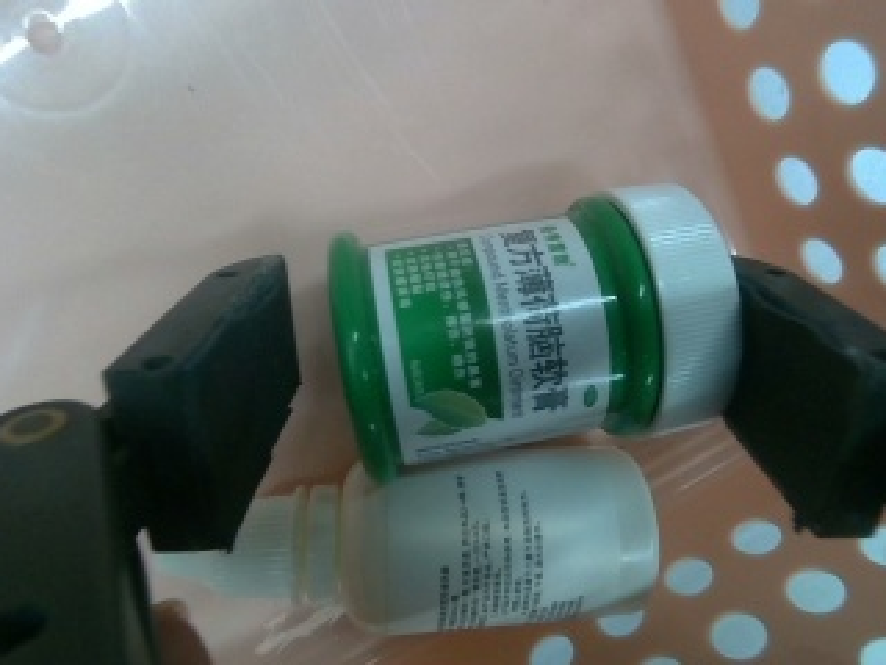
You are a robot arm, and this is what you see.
<question>Would a person carrying the pink basket @ (848, 84) over to the white dropper bottle have to move it toward the right or the left side of the photo?</question>
<answer>left</answer>
<question>In image coordinates, is the pink basket @ (848, 84) located right or left of the green jar?</question>
<answer>right</answer>
<question>Please say whether the green jar is too wide for gripper fingers that open to 0.02 m.</question>
<answer>yes</answer>
